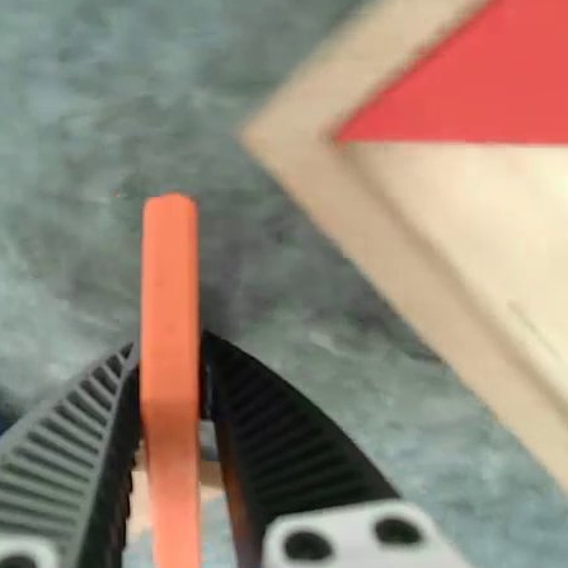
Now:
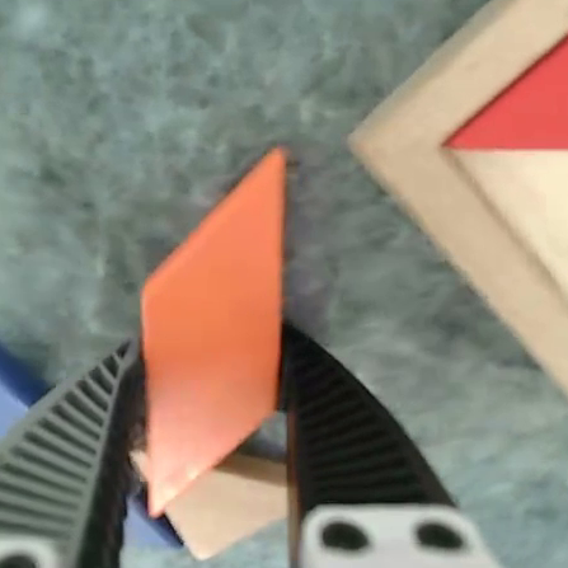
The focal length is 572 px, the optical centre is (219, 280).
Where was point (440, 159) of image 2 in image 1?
[328, 152]
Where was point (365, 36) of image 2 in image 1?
[254, 26]
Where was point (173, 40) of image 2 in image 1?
[59, 25]
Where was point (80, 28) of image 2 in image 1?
out of view
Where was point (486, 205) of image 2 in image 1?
[377, 198]
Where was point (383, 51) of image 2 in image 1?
[273, 42]
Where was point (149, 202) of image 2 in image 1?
[45, 191]
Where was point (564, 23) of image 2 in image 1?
[445, 15]
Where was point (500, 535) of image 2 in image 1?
hidden
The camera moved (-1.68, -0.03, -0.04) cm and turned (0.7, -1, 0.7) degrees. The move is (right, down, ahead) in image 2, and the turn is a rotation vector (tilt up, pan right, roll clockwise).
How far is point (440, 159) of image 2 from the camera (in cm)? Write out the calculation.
Match in image 1: (328, 152)
Lens distortion: small
Without the rotation = (328, 152) rotated by (-0.7, 1, -0.7) degrees = (337, 158)
Disparity in x = 337 - 440 = -103 px
Pixels from centre = 337 - 219 = 118 px
Depth = (focal length * move right - pixels from centre * move ahead) / disparity = (572 * (-1.68) - 118 * (-0.04)) / (-103) = (-960.96 - (-4.72)) / (-103) = -956.24 / (-103) = 9.3 cm
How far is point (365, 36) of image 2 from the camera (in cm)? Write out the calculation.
Match in image 1: (254, 26)
Lens distortion: small
Without the rotation = (254, 26) rotated by (-0.7, 1, -0.7) degrees = (261, 34)
Disparity in x = 261 - 365 = -104 px
Pixels from centre = 261 - 219 = 42 px
Depth = (focal length * move right - pixels from centre * move ahead) / disparity = (572 * (-1.68) - 42 * (-0.04)) / (-104) = (-960.96 - (-1.68)) / (-104) = -959.28 / (-104) = 9.2 cm
